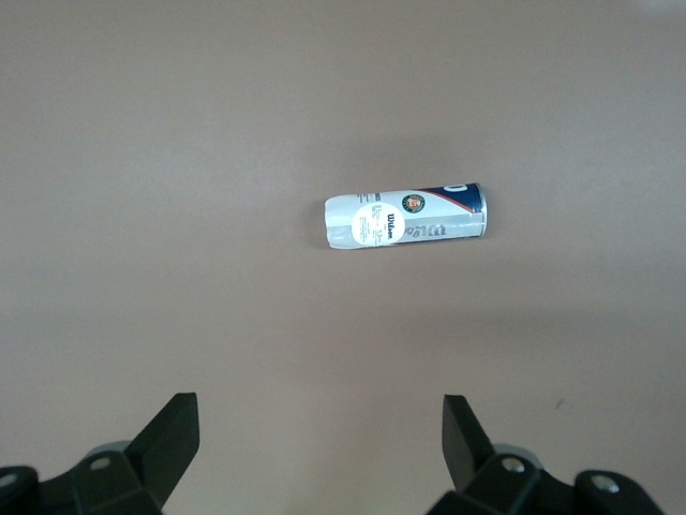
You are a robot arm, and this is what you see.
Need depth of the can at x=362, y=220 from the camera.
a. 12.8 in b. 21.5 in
b. 21.5 in
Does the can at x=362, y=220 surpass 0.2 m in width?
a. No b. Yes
a. No
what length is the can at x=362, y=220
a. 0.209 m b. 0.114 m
a. 0.209 m
